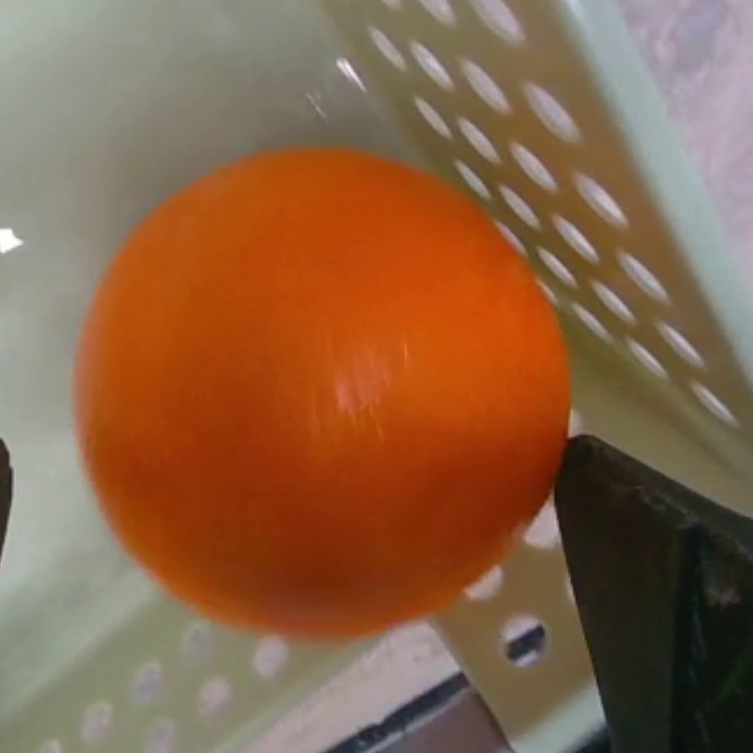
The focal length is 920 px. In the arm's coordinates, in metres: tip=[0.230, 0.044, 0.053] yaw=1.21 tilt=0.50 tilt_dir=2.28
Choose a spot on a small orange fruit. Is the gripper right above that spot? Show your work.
Small orange fruit: at (323, 365)
Spot straight below the gripper: (282, 458)
Error right in the picture ≈ 0.001 m
Error up in the picture ≈ 0.026 m
Picture right, in the arm's axes = (cos(yaw), sin(yaw)) = (cos(1.21), sin(1.21)) = (0.353, 0.936)
Picture up, in the arm's axes = (-sin(yaw), cos(yaw)) = (-0.936, 0.353)
Move = error right × picture right + error up × picture up = 0.001 × (0.353, 0.936) + 0.026 × (-0.936, 0.353) = (-0.024, 0.010) m
Goal = tip + move = (0.230, 0.044) + (-0.024, 0.010) = (0.206, 0.054) m
Distance to move = √((-0.024)² + 0.010²) = 0.026 m
Lined up (within 0.02 m)? 0.026 ≥ 0.02, so no
